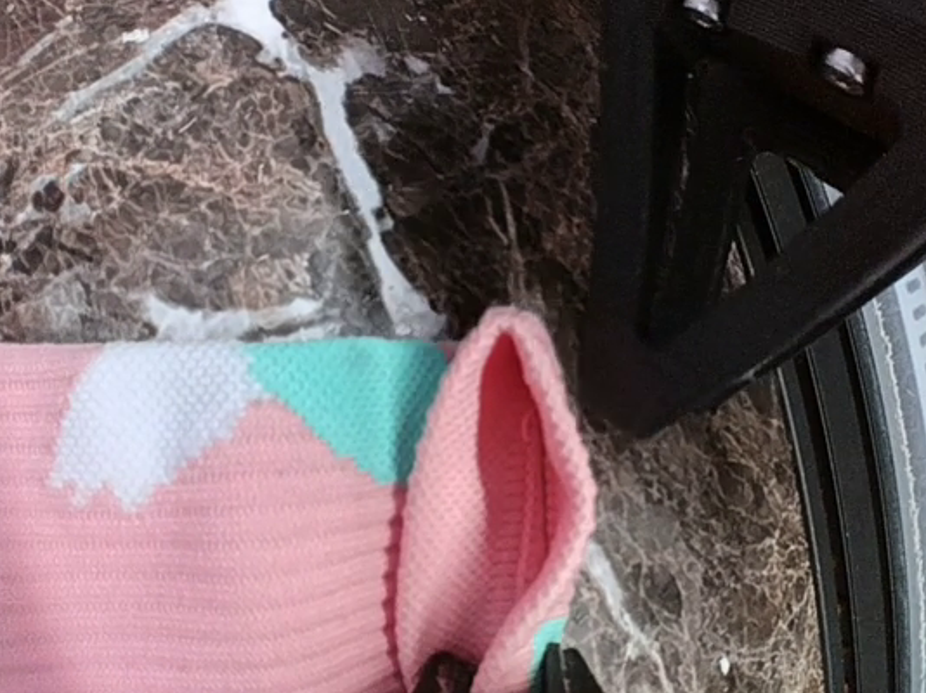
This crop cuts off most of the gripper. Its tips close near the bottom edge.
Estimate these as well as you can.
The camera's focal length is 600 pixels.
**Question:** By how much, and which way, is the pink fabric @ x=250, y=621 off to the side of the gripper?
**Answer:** 3.7 centimeters left

